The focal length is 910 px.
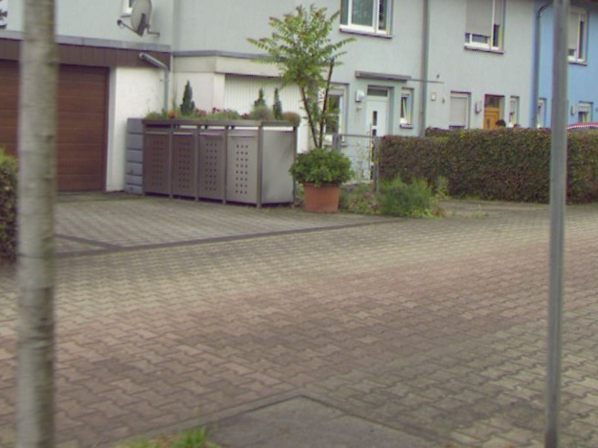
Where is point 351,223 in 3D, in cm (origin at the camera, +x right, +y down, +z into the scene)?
(59, -3, 1124)

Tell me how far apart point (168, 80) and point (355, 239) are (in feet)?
24.3

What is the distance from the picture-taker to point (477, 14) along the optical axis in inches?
948

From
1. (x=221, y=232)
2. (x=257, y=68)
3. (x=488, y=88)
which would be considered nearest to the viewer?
(x=221, y=232)

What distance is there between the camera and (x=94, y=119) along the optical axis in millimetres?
15381

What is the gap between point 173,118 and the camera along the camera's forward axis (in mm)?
14580

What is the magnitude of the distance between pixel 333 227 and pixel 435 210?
9.66 feet

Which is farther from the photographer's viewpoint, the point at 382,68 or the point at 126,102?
the point at 382,68

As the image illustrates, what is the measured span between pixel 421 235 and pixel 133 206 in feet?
14.5

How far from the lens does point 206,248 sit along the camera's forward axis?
8.71 m

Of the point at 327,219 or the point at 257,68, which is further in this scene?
the point at 257,68

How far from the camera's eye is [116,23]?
22188mm

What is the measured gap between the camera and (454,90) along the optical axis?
76.8 feet

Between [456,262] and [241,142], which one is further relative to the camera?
[241,142]

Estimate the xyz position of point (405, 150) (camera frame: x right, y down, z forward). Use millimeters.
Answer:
(1916, -1327, 17137)

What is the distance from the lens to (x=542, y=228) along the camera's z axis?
1149cm

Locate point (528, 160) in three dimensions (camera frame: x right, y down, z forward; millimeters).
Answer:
(3657, -1048, 15556)

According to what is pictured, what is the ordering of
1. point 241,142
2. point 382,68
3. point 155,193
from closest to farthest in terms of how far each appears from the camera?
point 241,142 < point 155,193 < point 382,68

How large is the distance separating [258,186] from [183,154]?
1.80 meters

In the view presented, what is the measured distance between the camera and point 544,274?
8.48 m

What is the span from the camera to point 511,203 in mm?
14991

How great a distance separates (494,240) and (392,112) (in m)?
11.6

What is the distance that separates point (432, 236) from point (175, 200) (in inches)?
195
